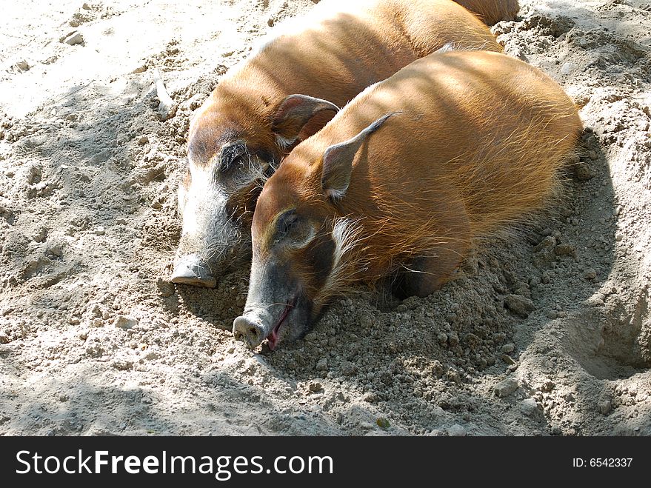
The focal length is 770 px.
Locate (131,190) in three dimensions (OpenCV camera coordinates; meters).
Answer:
(-1.20, -0.33, 4.80)

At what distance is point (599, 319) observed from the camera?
3.84 meters

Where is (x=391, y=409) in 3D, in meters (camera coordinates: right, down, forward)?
(0.29, 0.74, 3.43)

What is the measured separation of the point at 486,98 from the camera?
175 inches

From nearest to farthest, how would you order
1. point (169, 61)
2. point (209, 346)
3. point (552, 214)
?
point (209, 346) → point (552, 214) → point (169, 61)

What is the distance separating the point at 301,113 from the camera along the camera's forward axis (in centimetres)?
452

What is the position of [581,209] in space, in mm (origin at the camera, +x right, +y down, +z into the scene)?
(1476, -197, 4472)

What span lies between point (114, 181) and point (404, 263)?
1.92 metres

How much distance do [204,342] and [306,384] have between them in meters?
0.60

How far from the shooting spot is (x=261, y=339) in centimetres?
371

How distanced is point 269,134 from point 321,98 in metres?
0.45

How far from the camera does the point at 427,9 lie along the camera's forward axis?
17.8 ft

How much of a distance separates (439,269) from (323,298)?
636mm

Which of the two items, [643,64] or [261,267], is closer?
[261,267]

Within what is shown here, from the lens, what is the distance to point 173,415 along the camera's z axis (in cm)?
323

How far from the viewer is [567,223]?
4433 mm

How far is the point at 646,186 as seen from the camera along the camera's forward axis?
14.1 ft

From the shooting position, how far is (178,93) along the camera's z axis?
542 cm

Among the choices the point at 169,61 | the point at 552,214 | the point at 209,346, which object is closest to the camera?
the point at 209,346

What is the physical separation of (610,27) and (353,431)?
12.8 feet

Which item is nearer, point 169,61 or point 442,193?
point 442,193

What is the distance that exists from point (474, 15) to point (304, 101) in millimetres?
2042

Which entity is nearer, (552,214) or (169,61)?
(552,214)
